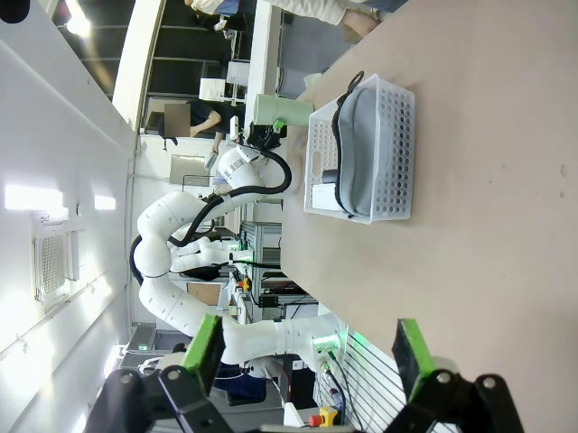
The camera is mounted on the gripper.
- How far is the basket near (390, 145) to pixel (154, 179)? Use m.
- Approximately 5.55 m.
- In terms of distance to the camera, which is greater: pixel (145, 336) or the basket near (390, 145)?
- Pixel (145, 336).
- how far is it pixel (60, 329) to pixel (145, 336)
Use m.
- Roughly 2.15 m.
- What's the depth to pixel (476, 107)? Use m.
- Roughly 0.32 m from the viewpoint.
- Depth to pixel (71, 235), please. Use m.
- Approximately 2.82 m.
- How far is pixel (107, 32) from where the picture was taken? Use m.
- 4.57 m from the camera.
